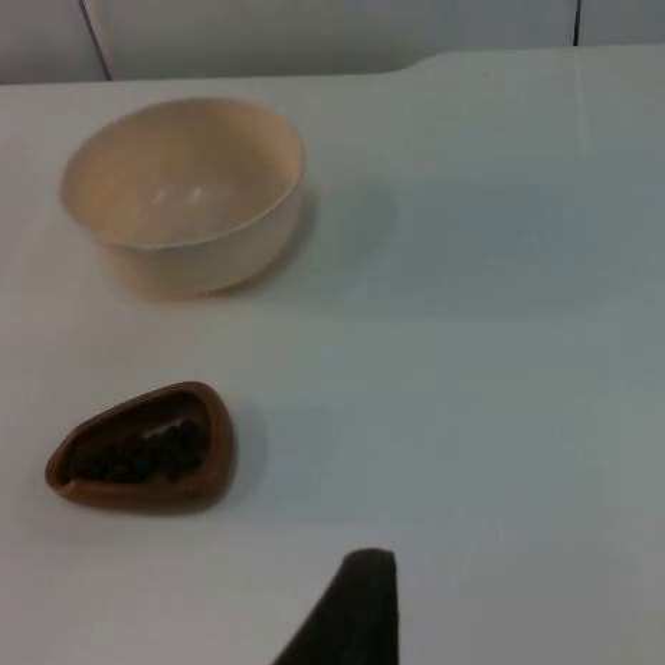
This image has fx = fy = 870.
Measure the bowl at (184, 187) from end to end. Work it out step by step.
Actual size ≈ 14.1 cm
Edges: (61, 195), (301, 195)
Size in pixels = 301 - 61 = 240 px
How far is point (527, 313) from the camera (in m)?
0.537
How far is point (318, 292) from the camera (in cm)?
55.8
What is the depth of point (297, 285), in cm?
56.4
